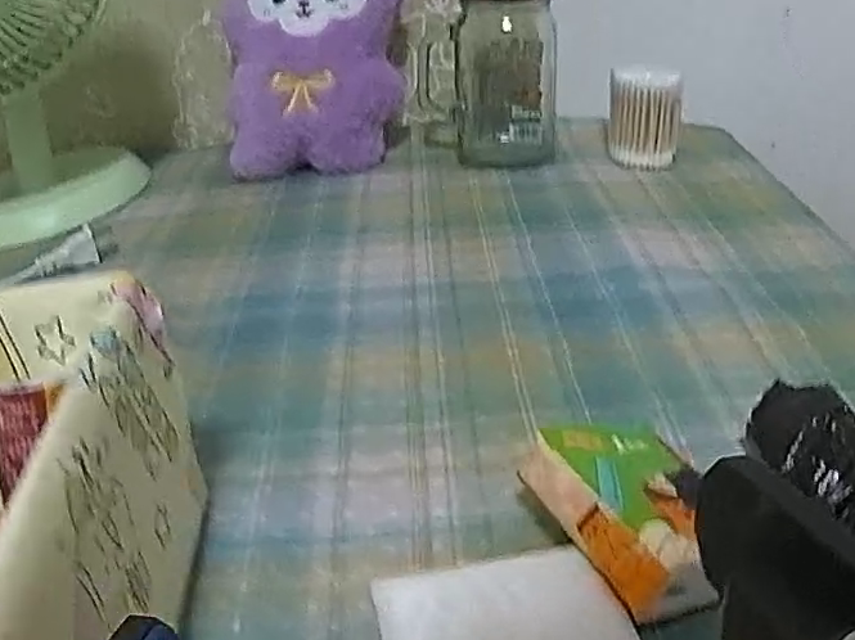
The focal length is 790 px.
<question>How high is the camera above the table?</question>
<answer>20.2 cm</answer>
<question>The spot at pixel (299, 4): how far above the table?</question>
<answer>13.0 cm</answer>
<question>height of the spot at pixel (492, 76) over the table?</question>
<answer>7.1 cm</answer>
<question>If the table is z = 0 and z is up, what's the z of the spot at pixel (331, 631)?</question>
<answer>0.0 cm</answer>
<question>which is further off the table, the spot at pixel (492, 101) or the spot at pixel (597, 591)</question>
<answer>the spot at pixel (492, 101)</answer>
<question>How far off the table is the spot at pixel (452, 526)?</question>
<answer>0.0 cm</answer>
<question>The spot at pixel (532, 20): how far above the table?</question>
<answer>11.2 cm</answer>
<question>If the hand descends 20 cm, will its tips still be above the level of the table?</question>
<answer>no</answer>
